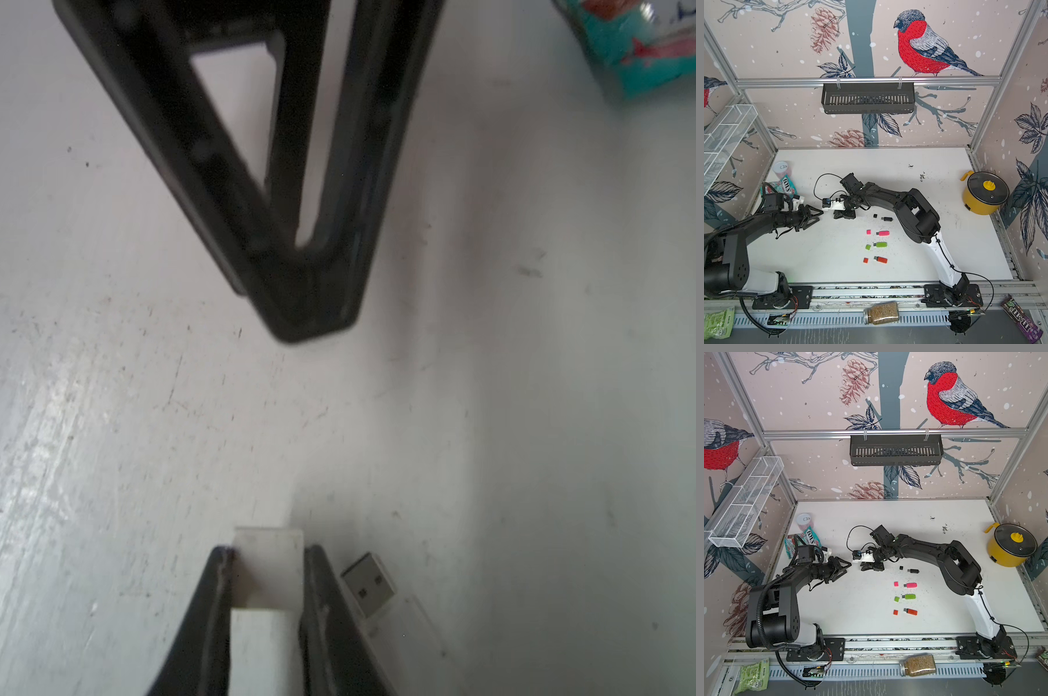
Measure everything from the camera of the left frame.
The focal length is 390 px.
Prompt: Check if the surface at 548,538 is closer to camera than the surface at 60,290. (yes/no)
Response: no

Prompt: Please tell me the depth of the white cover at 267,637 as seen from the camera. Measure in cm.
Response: 11.6

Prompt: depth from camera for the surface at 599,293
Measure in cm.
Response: 18.5

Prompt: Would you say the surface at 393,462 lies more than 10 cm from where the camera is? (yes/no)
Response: yes

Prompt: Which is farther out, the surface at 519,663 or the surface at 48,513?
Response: surface at 519,663

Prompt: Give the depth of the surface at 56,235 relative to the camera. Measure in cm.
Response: 13.3

